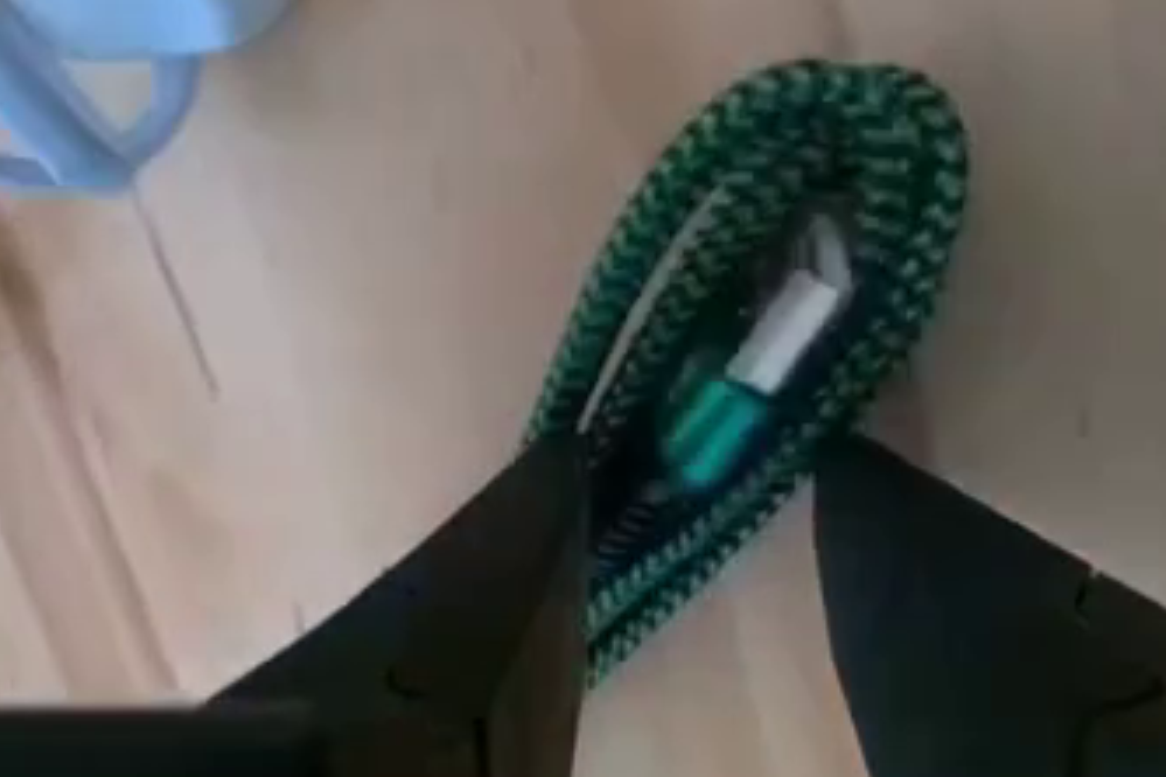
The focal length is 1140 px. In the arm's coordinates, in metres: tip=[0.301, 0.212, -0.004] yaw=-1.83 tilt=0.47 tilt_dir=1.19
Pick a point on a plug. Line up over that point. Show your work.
Plug: pixel (793, 330)
Spot straight below the gripper: (712, 490)
Offset right in the image ≈ 0.008 m
Offset up in the image ≈ 0.019 m
Image right, in the arm's axes = (cos(yaw), sin(yaw)) = (cos(-1.83), sin(-1.83)) = (-0.256, -0.967)
Image up, in the arm's axes = (-sin(yaw), cos(yaw)) = (0.967, -0.256)
Move = offset right × image right + offset up × image up = 0.008 × (-0.256, -0.967) + 0.019 × (0.967, -0.256) = (0.016, -0.013) m
New position = tip + move = (0.301, 0.212) + (0.016, -0.013) = (0.317, 0.199) m
Distance to move = √(0.016² + (-0.013)²) = 0.021 m
Already lined up (within 0.02 m)? 0.021 ≥ 0.02, so no
